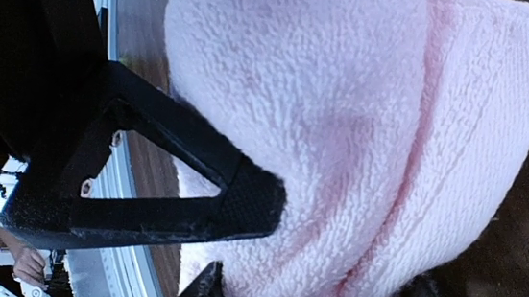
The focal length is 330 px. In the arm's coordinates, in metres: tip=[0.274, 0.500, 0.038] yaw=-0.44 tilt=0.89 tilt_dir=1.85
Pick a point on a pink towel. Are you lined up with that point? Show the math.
Pink towel: pixel (387, 84)
Going straight down, the gripper lands at: (317, 278)
Error right in the picture ≈ 0.033 m
Error up in the picture ≈ 0.053 m
Picture right, in the arm's axes = (cos(yaw), sin(yaw)) = (cos(-0.44), sin(-0.44)) = (0.905, -0.426)
Picture up, in the arm's axes = (-sin(yaw), cos(yaw)) = (0.426, 0.905)
Move = error right * picture right + error up * picture up = 0.033 * (0.905, -0.426) + 0.053 * (0.426, 0.905) = (0.052, 0.034) m
New position = tip + move = (0.274, 0.500) + (0.052, 0.034) = (0.326, 0.534) m
Distance to move = sqrt(0.052^2 + 0.034^2) = 0.062 m
Lined up (within 0.02 m)? 0.062 >= 0.02, so no
